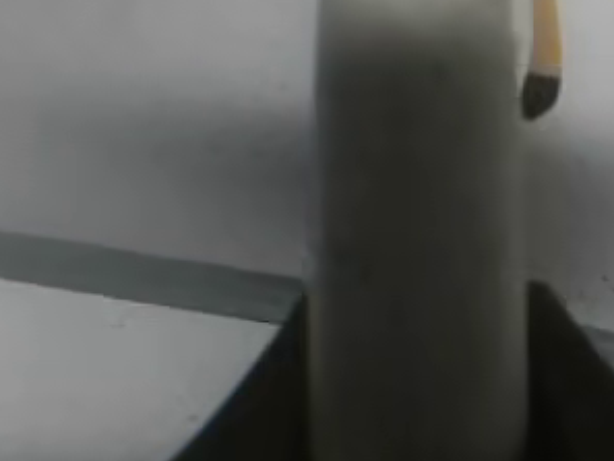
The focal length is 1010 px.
How far does the camera sit from the knife handle located at 412,114? Answer: 2.7 in.
Find the distance between the point at 151,56 and the camera. Answer: 6.3 in.
I'd like the distance from the camera to the point at 108,377. Answer: 7.1 in.
Is the point at 584,197 in front of the point at 546,451, as seen from the camera? Answer: No.
Say which is nearer to the lens: the point at 201,232 or the point at 493,402. Answer: The point at 493,402.
